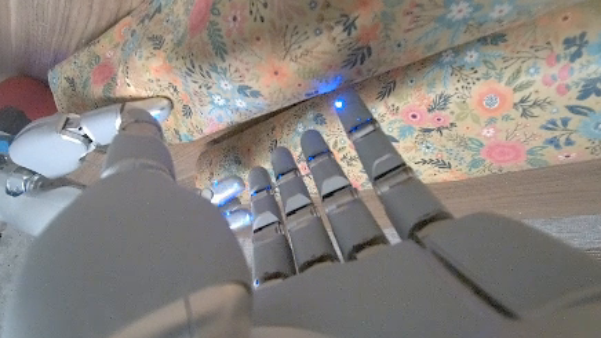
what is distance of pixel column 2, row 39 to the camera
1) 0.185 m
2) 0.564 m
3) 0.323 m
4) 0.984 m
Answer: 3)
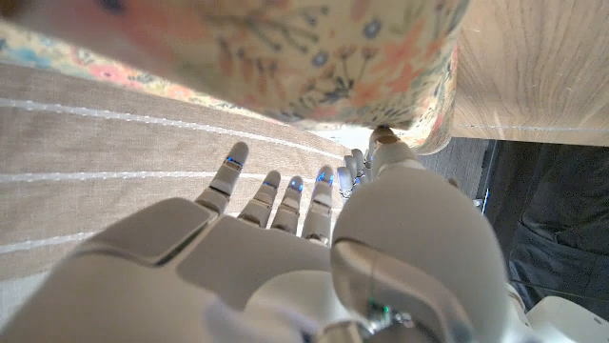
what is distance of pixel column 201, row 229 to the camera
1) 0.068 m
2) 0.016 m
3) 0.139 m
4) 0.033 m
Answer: 1)
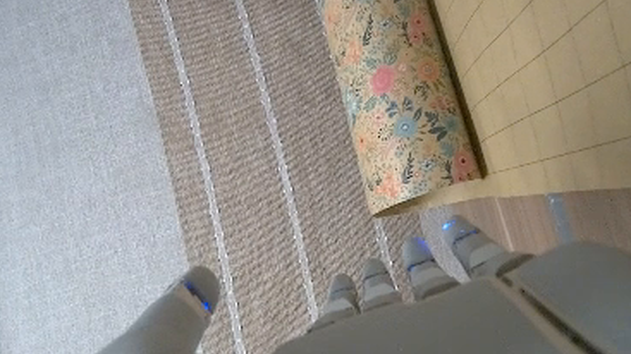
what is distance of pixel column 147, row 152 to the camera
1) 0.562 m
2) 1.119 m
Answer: 1)
